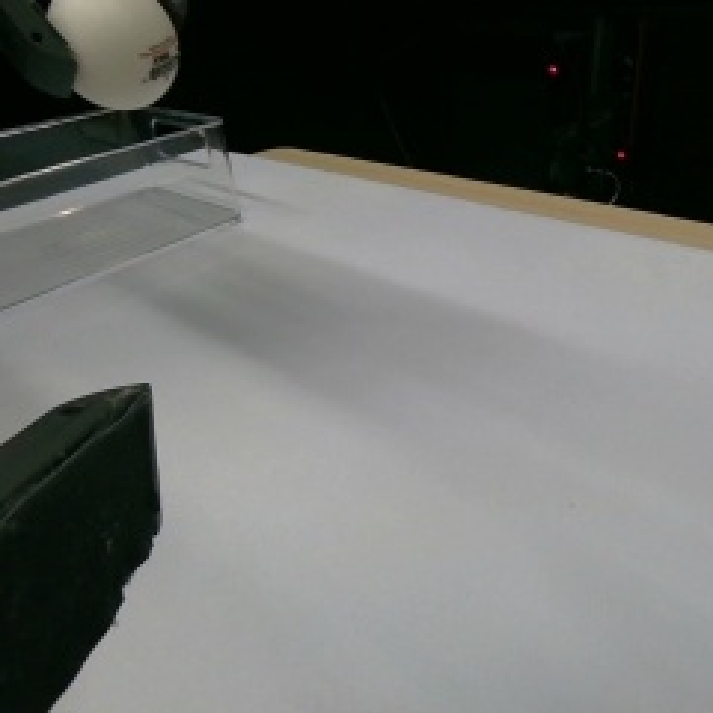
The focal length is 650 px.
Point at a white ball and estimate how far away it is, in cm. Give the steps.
Location: (120, 37)
Edge pixels: (75, 54), (176, 54)
Apparent size = 176 − 75 = 101 px
True size ≈ 3.0 cm
Distance = focal length × true size / apparent size = 650 × 3.0 / 101 = 19.3 cm
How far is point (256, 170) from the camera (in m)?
0.636
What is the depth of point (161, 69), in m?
0.210
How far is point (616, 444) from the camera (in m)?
0.262
